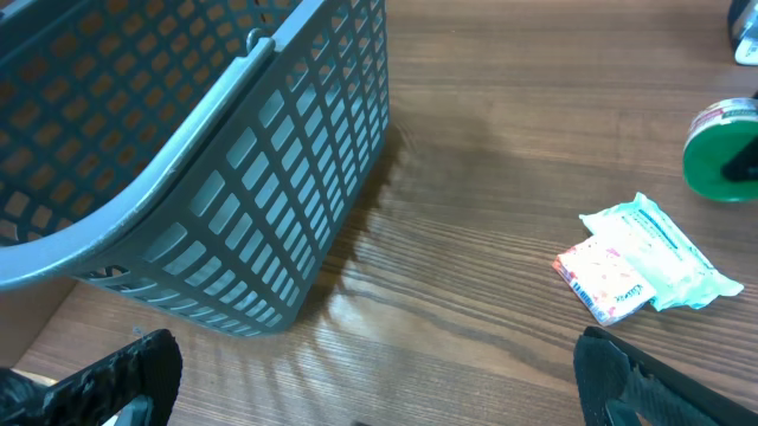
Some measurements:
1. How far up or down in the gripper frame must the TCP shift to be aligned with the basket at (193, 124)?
Up by 0.030 m.
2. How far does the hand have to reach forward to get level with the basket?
0.111 m.
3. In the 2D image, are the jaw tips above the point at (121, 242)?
No.
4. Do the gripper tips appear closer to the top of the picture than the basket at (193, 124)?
No.
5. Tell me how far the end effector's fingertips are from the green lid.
0.384 m.
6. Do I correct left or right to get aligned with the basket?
Left.
